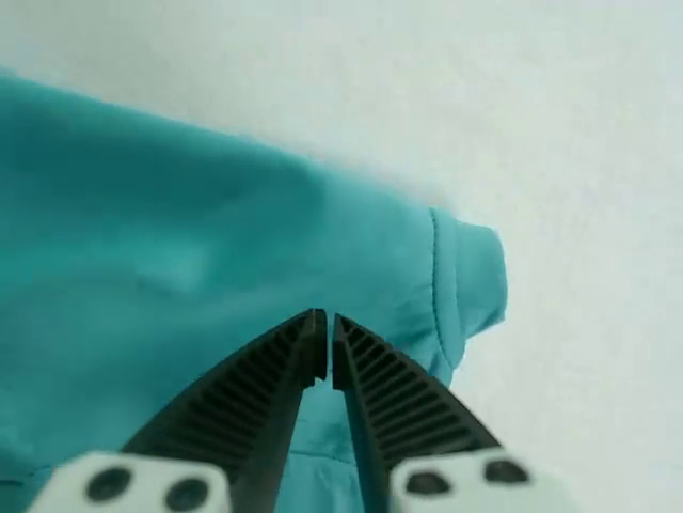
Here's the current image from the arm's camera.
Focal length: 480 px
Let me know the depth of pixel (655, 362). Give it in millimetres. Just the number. 210
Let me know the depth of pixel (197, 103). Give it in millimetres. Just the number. 188
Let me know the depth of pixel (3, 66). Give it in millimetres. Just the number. 179
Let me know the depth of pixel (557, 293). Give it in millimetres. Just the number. 205
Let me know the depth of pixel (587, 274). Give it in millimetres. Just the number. 206
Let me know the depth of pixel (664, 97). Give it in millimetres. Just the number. 211
